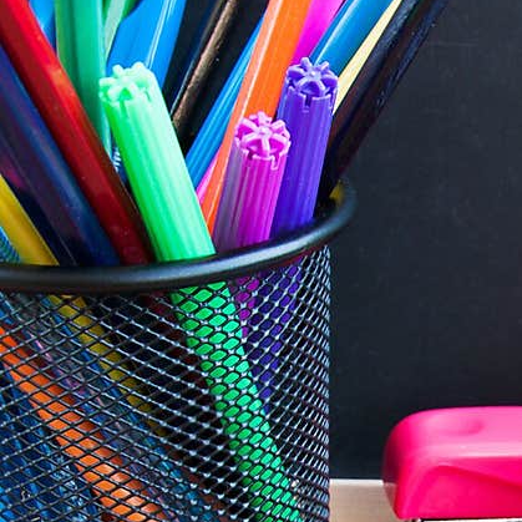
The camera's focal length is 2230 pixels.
What's nearer the camera in this picture, the pink stapler located at column 517, row 498 or the purple marker cap located at column 307, row 140?
Answer: The purple marker cap.
